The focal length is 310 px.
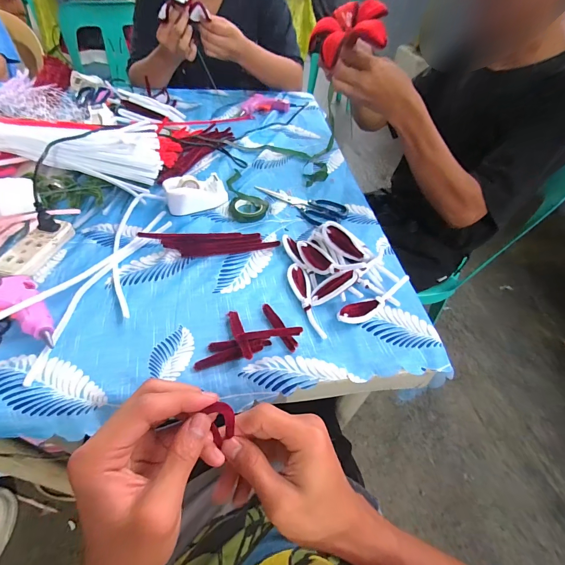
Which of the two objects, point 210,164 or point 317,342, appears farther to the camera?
point 210,164

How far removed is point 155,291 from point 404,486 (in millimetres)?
907

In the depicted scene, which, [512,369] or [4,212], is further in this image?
[512,369]

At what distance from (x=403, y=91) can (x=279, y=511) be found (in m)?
0.549

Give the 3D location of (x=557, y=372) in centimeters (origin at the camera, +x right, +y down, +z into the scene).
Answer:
(101.6, 33.4, 116.4)

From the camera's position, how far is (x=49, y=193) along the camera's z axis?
1.651ft

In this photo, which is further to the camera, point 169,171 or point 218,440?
point 169,171

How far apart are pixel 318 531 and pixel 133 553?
124 millimetres

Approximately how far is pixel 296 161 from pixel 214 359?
1.614 feet

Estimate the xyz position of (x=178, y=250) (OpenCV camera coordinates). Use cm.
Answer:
(-15.5, -4.7, 46.8)

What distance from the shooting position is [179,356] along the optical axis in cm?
36.0

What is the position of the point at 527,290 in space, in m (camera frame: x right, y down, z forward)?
(1.022, 0.034, 1.315)

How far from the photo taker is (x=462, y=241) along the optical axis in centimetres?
77.7

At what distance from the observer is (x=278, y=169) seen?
653 millimetres

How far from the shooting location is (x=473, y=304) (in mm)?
1364

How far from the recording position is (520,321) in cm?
127.8

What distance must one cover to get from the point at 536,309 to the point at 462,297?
0.273 metres

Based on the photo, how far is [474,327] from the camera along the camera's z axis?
1.240m

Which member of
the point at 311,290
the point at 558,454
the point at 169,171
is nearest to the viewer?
the point at 311,290

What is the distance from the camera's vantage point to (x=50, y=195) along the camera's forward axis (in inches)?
19.89

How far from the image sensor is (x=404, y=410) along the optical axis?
1.028 metres

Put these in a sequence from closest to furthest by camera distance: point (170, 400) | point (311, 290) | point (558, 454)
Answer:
point (170, 400) → point (311, 290) → point (558, 454)

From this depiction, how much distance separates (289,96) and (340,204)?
0.530 metres
